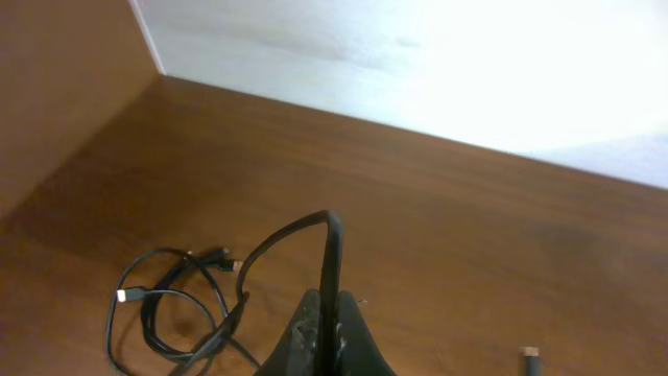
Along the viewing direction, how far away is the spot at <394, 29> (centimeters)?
55.2 centimeters.
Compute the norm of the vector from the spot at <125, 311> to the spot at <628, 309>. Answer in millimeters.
680 millimeters.
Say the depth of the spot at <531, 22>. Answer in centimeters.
48.7 centimeters.
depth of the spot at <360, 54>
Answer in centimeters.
60.0 centimeters.
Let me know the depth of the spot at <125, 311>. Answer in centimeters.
43.2 centimeters.
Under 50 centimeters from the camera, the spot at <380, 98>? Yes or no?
No.
